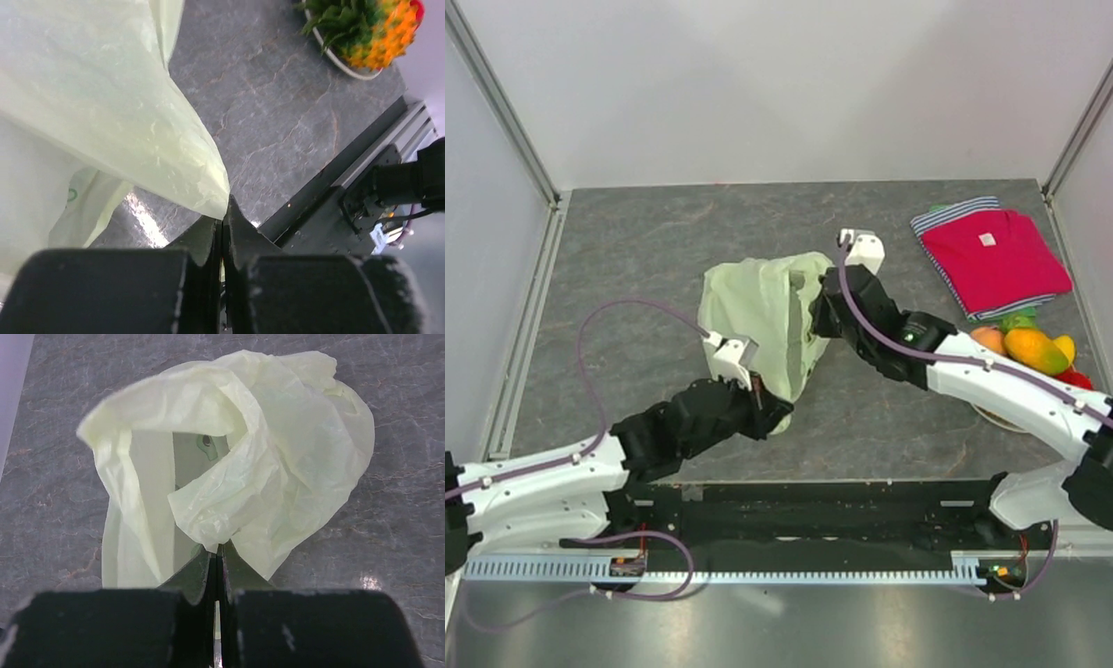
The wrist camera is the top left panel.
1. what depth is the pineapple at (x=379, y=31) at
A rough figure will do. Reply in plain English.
The estimated depth of the pineapple at (x=379, y=31) from the camera is 343mm.
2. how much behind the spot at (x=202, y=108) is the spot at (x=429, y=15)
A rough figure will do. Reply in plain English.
Along the viewing axis, the spot at (x=429, y=15) lies beyond the spot at (x=202, y=108) by 237mm.
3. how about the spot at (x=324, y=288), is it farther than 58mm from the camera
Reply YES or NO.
NO
